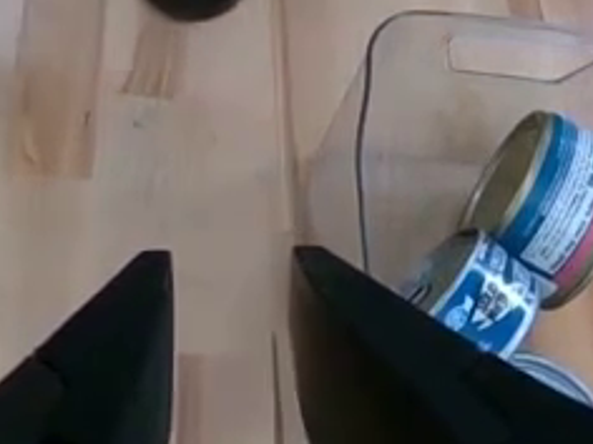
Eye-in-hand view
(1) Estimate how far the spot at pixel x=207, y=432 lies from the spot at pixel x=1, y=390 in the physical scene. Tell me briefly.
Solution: ~30.2 cm
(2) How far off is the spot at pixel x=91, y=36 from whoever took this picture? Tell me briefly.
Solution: 41.0 cm.
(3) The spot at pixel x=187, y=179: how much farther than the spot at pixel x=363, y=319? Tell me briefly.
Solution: Something like 31.2 cm.
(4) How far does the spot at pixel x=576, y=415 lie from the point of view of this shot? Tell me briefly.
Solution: 6.8 cm from the camera.
